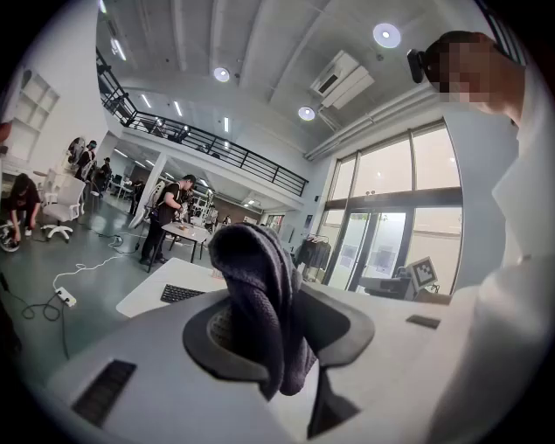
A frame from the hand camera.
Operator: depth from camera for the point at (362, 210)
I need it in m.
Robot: 2.89 m
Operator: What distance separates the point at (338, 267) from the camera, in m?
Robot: 2.99 m
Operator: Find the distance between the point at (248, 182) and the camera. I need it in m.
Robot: 4.22 m
